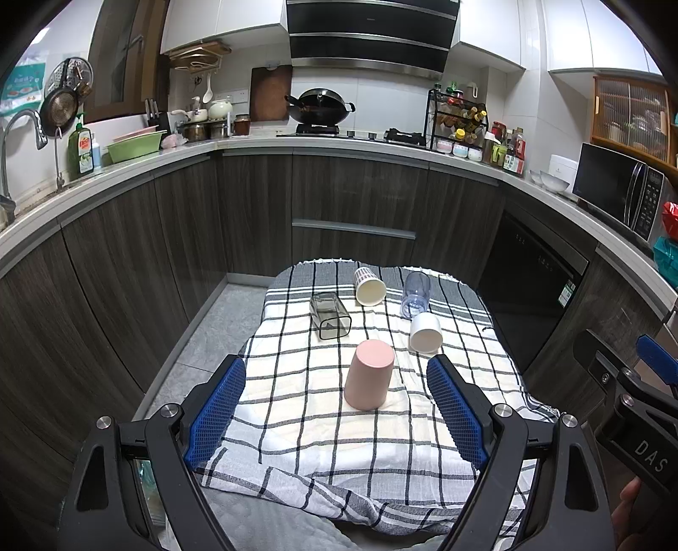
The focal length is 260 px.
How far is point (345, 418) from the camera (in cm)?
38.0
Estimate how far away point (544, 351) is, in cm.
66.2
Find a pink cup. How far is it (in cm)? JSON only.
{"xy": [368, 376], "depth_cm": 35.7}
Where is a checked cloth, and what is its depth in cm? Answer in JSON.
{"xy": [322, 441], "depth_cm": 34.3}
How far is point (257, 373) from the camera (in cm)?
43.9
